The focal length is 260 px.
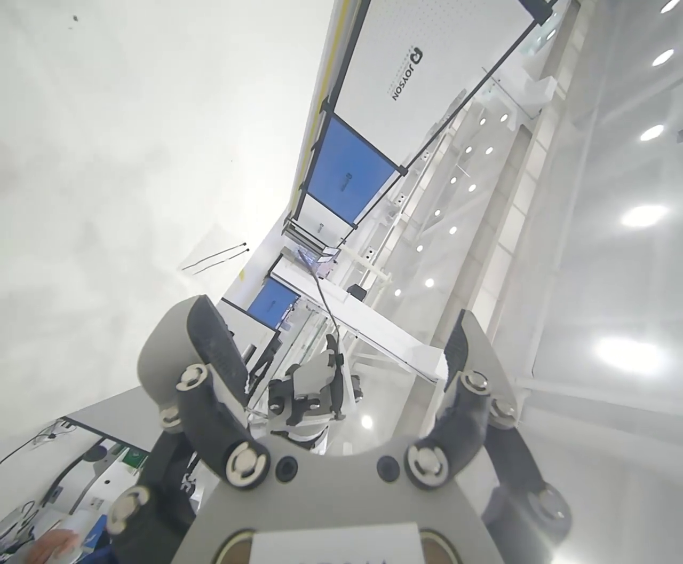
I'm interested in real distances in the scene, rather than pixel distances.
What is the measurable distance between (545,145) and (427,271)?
2992 millimetres

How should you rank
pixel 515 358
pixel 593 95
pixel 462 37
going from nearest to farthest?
pixel 462 37 → pixel 515 358 → pixel 593 95

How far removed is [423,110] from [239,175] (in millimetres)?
2010

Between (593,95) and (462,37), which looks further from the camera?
(593,95)

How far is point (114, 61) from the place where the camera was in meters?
0.128

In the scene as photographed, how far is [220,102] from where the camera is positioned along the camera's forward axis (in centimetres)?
22.5

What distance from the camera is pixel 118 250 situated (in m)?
0.223

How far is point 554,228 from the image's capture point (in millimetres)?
3646

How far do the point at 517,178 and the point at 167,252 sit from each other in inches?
222.57

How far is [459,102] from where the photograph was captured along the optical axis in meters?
1.685

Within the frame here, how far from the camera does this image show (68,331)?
0.723 feet

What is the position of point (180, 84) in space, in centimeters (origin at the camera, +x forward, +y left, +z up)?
(17.6, 11.7, 15.9)

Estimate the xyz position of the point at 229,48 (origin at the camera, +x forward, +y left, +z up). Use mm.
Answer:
(194, 90, 206)

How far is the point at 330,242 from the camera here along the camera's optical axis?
4.097 meters

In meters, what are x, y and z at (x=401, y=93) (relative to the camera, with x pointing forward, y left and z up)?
(1.728, -0.464, 1.479)

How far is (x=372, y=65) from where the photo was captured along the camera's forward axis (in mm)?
1664

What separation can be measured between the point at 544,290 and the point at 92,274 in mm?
4535

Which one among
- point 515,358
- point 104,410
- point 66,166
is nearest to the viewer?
point 66,166

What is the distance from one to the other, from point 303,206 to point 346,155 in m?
1.241

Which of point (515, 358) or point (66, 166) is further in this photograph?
point (515, 358)

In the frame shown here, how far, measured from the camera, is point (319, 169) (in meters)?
2.763

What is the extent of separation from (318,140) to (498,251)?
3.394 metres

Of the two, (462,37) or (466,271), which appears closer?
(462,37)
